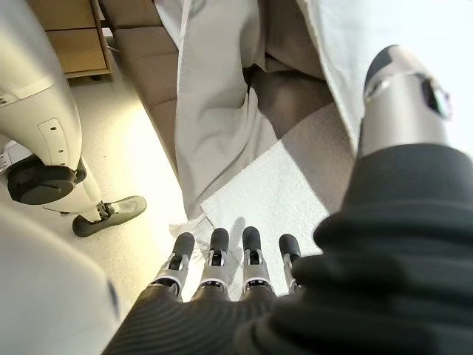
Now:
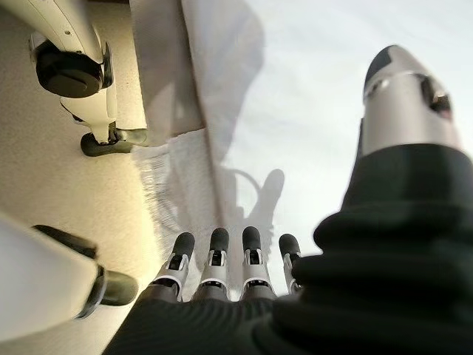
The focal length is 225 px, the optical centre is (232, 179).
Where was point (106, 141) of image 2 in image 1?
[99, 218]
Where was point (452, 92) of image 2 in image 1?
hidden
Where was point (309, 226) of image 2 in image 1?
hidden
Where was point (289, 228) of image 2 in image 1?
hidden
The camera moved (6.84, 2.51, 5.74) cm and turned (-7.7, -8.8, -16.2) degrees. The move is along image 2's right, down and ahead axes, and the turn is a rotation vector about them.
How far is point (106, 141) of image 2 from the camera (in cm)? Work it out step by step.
Same point in image 1: (99, 218)
Lens distortion: small
Without the rotation = (99, 218) rotated by (7.7, 8.8, 16.2) degrees = (141, 155)
Disparity in x = 141 - 106 = 35 px
Pixels from centre = 141 - 232 = -91 px
Depth = (focal length * move right - pixels from centre * move ahead) / disparity = (225 * 6.84 - (-91) * 5.74) / 35 = (1539 - (-522.34)) / 35 = 2061.34 / 35 = 58.9 cm
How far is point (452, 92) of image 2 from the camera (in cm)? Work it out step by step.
Same point in image 1: hidden, so can't triangulate
Depth by eye: about 25.3 cm
